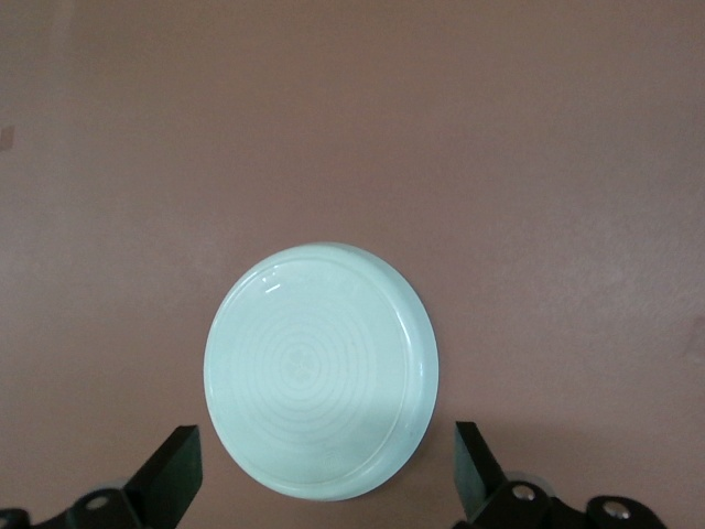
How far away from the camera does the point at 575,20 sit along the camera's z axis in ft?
0.92

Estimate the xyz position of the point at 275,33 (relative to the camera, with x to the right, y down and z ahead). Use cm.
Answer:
(-7.1, -20.8, 37.4)

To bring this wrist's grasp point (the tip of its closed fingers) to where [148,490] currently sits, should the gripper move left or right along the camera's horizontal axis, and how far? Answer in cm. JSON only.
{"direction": "left", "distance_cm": 4.6}

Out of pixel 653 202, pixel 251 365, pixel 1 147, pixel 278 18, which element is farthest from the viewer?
pixel 1 147

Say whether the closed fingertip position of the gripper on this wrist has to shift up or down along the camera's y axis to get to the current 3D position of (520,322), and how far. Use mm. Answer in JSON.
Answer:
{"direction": "up", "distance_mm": 30}

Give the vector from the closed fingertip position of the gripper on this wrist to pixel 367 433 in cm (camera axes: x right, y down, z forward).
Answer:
(1.7, 3.8, 9.7)

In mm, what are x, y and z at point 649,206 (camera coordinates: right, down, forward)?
(171, -37, 247)

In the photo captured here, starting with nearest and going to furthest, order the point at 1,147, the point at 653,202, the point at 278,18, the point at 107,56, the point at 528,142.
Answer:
the point at 653,202
the point at 528,142
the point at 278,18
the point at 107,56
the point at 1,147

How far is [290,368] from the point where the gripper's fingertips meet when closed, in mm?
129

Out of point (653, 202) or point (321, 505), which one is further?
point (321, 505)

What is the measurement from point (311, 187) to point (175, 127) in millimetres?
166

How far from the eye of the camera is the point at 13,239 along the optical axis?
461 millimetres

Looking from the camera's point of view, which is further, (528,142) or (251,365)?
(251,365)

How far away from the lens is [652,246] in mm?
243

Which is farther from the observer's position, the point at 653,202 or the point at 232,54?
the point at 232,54

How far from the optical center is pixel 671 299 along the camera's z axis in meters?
0.24

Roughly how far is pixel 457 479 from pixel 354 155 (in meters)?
0.24

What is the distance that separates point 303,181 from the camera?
0.34 m

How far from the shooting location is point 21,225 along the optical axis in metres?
0.46

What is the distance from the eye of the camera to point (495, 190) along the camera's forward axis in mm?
281

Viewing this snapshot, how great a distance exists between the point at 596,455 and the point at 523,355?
0.07 metres

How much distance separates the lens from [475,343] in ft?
0.88

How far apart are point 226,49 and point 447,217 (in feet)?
0.88

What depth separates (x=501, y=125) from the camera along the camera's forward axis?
0.29m

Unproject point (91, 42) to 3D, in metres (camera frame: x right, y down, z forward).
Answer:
(-0.293, -0.252, 0.469)

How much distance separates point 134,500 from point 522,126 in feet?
0.94

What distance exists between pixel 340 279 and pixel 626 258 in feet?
0.56
